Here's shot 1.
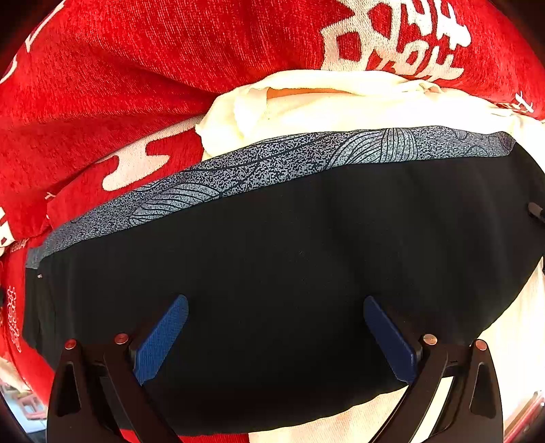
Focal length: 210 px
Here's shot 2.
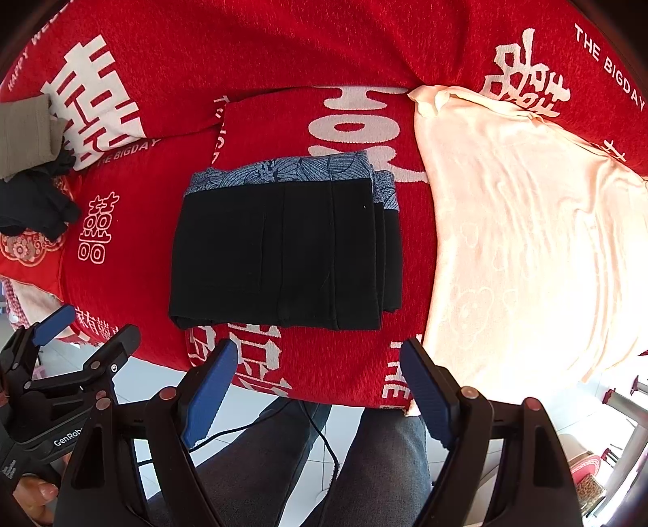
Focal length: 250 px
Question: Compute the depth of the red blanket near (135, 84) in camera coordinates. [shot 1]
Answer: 0.121 meters

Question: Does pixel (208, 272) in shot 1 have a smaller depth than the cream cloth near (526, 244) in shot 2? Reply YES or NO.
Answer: YES

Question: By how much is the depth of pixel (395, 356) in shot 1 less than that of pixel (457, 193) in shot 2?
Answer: 0.242 meters

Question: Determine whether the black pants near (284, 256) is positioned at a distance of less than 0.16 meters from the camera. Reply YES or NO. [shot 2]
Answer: NO

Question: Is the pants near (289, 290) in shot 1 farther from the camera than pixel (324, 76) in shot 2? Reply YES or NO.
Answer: NO

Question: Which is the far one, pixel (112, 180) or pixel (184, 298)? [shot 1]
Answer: pixel (112, 180)

